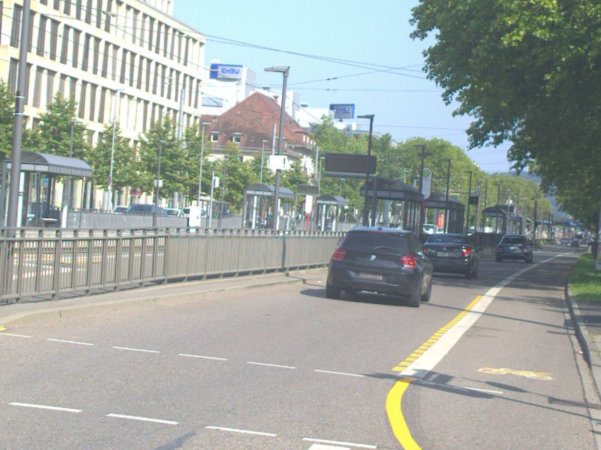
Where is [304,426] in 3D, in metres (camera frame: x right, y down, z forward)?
(0.03, 1.30, 10.82)

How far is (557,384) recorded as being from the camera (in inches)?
621

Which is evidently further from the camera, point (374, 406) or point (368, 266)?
point (368, 266)

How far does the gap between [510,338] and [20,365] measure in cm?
992

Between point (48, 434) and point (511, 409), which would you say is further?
point (511, 409)

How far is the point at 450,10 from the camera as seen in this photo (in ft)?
158

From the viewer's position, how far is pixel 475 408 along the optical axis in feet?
42.3

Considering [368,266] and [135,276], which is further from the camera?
[368,266]

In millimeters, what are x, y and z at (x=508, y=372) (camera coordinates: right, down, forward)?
(2020, 1433, 16323)

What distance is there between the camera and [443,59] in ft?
172

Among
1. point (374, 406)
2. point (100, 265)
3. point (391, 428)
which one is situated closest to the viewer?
point (391, 428)

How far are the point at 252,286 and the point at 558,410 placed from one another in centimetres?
1438

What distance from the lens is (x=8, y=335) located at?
1505 cm

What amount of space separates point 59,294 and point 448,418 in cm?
841

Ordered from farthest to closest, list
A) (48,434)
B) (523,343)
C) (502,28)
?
(502,28) > (523,343) > (48,434)

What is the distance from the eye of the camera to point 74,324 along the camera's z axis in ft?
55.2

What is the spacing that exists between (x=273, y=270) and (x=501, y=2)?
43.7 feet

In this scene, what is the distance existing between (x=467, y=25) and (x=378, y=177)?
764 inches

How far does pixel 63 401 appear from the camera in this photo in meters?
10.9

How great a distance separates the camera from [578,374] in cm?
1718

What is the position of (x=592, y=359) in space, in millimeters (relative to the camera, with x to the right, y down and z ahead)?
(3358, 1540, 19314)

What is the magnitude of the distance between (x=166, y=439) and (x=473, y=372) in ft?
22.3

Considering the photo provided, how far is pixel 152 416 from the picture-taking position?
10.5 meters
